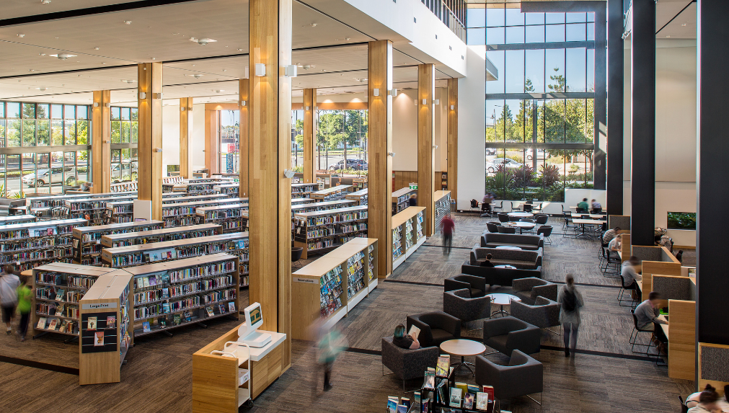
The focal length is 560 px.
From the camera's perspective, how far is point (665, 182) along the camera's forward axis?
1923cm

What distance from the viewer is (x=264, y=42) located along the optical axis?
302 inches

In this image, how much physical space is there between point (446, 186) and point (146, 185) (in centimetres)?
1501

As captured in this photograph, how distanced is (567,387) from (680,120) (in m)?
14.4

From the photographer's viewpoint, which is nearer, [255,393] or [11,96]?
[255,393]

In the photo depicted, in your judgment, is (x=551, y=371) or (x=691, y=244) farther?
(x=691, y=244)

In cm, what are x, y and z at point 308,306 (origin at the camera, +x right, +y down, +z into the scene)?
(-96, 172, 954)

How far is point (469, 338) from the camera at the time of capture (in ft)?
31.9

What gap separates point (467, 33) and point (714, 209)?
19.6 metres

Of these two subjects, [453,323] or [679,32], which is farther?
[679,32]

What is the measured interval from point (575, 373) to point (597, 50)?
19.3 metres

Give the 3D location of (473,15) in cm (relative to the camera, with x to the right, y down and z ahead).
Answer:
(491, -864, 2528)

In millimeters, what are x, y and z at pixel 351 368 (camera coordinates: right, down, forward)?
(-198, 2403, 8282)

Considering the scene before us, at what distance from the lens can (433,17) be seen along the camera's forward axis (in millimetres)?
17482

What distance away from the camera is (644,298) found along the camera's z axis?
36.1ft

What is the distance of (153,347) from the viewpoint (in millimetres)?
9040

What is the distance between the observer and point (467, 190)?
2575cm

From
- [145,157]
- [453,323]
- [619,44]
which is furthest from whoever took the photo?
[619,44]

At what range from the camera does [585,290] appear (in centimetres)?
1289

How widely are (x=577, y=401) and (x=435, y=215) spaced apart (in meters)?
13.5

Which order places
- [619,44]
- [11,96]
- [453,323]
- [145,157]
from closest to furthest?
[453,323], [145,157], [619,44], [11,96]

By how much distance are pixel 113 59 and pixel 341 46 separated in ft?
21.3

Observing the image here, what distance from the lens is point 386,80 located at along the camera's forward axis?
1350cm
